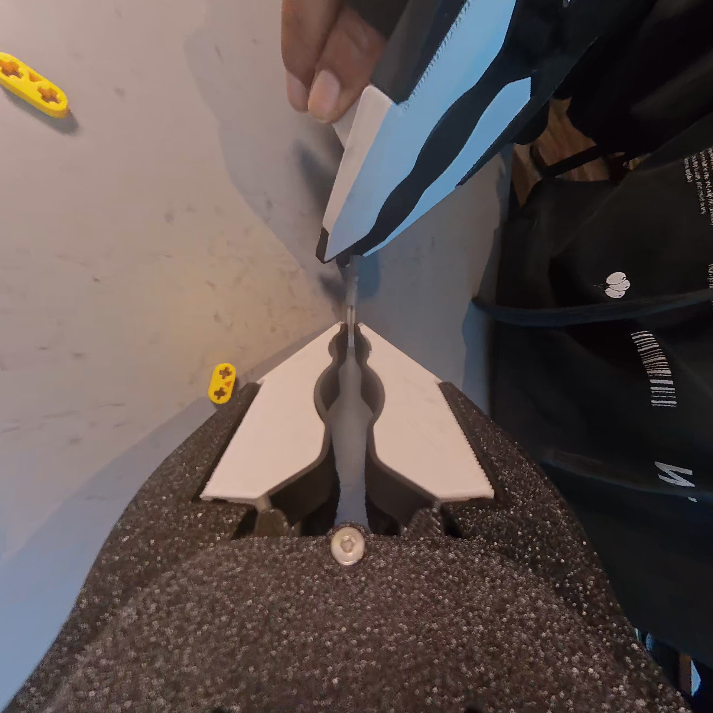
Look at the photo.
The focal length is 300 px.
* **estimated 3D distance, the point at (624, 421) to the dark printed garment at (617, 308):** 6.6 cm.
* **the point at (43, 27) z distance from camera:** 8.8 cm.
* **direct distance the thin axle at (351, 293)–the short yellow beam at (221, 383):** 7.5 cm.
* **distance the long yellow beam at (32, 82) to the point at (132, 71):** 3.1 cm.
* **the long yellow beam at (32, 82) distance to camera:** 8.4 cm.
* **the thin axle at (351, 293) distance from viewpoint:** 15.3 cm.
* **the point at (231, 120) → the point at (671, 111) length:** 31.9 cm.
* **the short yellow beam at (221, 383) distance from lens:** 11.5 cm.
